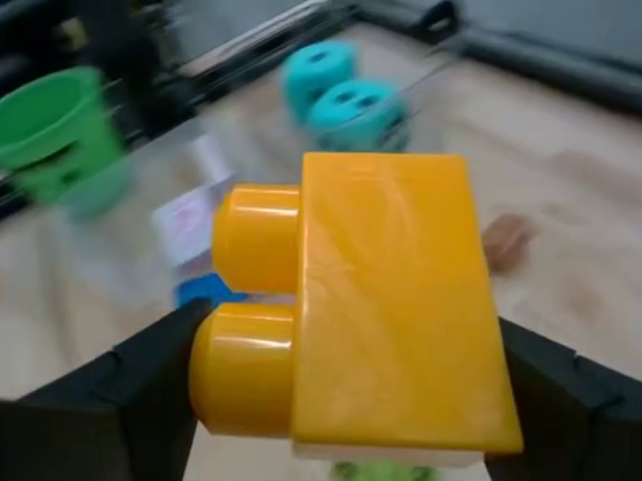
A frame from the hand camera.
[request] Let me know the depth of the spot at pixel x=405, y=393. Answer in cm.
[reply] 7.6 centimetres.
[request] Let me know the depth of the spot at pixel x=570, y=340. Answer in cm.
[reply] 32.8 centimetres.
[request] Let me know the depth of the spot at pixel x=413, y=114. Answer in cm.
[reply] 43.9 centimetres.
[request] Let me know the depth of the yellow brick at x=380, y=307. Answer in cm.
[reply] 8.4 centimetres.
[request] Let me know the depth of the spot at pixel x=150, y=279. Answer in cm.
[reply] 44.0 centimetres.
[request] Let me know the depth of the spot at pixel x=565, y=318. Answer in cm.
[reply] 33.9 centimetres.
